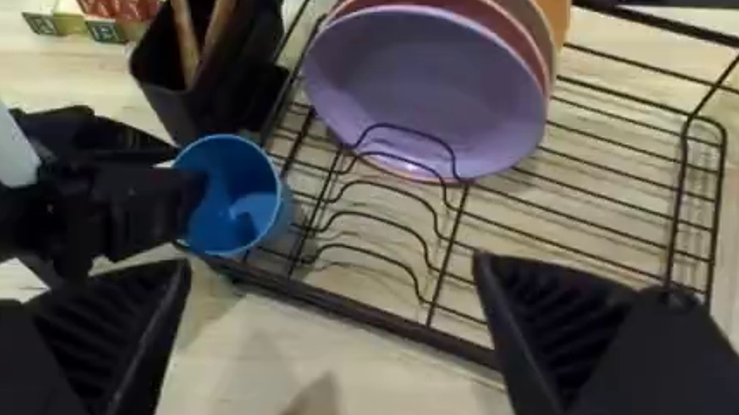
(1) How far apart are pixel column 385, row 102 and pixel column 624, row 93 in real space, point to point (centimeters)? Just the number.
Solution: 23.4
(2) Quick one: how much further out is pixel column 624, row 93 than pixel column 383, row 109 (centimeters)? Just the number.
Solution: 8.5
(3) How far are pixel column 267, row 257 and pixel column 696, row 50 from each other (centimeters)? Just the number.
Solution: 44.2
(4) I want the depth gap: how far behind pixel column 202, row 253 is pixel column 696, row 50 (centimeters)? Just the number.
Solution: 20.2
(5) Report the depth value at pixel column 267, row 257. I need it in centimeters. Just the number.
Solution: 49.7
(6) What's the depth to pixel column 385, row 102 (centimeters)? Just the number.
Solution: 49.1
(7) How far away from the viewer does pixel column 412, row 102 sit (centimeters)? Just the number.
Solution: 48.2
